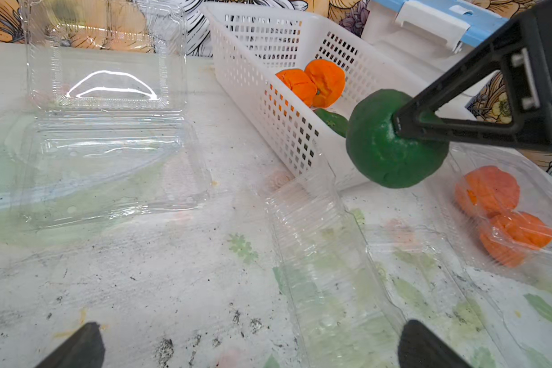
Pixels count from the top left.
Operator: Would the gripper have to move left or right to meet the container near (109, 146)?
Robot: left
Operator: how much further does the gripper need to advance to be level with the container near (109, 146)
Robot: 0.242 m
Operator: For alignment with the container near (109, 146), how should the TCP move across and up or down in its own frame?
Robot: left: 0.158 m and down: 0.041 m
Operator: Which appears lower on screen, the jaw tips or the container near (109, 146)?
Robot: the jaw tips
